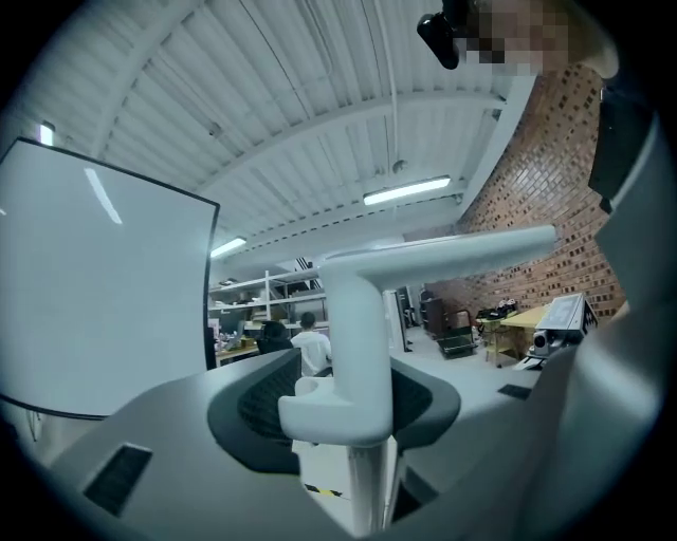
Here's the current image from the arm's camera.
Question: Give me the depth of the surface at <280, 300>.
1) 1.35 m 2) 9.18 m 3) 4.85 m 4) 2.56 m
Answer: 4) 2.56 m

Question: Which one's nearer, the surface at <277, 278> or the surface at <223, 263>?
1) the surface at <223, 263> 2) the surface at <277, 278>
Answer: 2) the surface at <277, 278>

Question: Find the depth of the surface at <222, 230>.
1) 1.34 m 2) 2.82 m
Answer: 2) 2.82 m

Question: Which object, the surface at <436, 355> or the surface at <412, 336>, has more distance to the camera?
1) the surface at <412, 336> 2) the surface at <436, 355>
Answer: 1) the surface at <412, 336>

